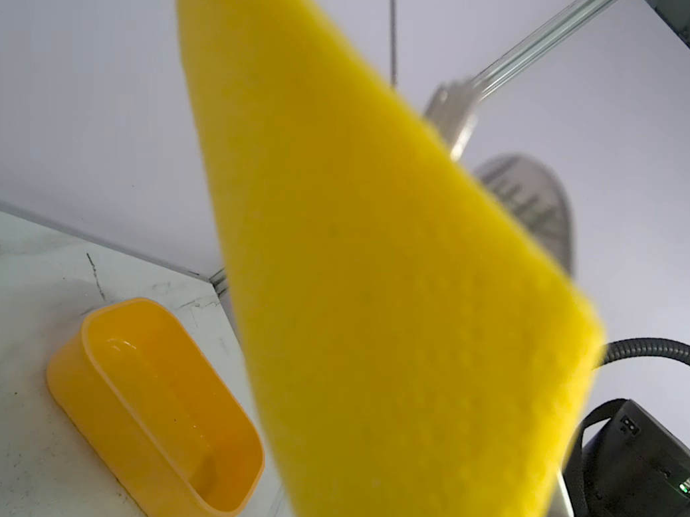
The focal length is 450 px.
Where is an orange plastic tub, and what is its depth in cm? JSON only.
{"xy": [140, 391], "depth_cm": 53.0}
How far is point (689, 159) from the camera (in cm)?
75.2
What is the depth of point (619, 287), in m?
0.751
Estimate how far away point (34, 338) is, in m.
0.449
